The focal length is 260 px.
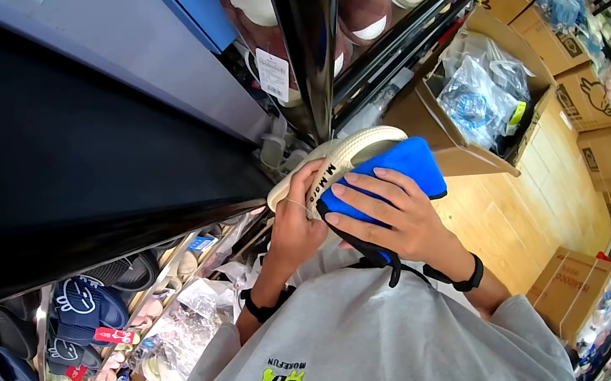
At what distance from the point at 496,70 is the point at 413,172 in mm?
792

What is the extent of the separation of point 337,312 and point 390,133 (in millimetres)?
245

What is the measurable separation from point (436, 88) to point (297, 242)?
80.4 centimetres

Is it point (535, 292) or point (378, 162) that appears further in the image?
point (535, 292)

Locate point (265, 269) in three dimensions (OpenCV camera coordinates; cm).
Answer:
(-6.2, 12.1, 38.4)

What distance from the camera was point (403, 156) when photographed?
279 mm

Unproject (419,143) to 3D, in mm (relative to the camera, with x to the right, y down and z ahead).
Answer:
(134, -55, 284)

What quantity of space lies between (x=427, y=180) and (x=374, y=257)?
11.1 cm

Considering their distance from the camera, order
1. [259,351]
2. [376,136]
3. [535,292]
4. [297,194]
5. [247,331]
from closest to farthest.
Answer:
[259,351] → [376,136] → [297,194] → [247,331] → [535,292]

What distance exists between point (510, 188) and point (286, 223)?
187.9 centimetres

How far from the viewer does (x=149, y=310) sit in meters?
0.618

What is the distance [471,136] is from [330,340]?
2.741ft

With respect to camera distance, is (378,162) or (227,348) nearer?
(378,162)

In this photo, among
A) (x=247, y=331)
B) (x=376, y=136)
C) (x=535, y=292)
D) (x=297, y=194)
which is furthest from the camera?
(x=535, y=292)

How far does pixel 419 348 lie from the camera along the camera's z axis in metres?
0.238

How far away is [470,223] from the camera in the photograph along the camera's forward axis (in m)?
1.464

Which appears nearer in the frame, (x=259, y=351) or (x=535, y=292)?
(x=259, y=351)

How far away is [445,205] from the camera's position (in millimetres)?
1521

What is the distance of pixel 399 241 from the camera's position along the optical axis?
0.262 m

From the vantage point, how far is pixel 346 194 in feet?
0.900

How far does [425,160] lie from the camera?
0.929ft

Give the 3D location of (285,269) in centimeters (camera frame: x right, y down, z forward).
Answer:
(-2.9, 11.3, 36.0)

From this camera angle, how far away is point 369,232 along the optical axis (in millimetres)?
269
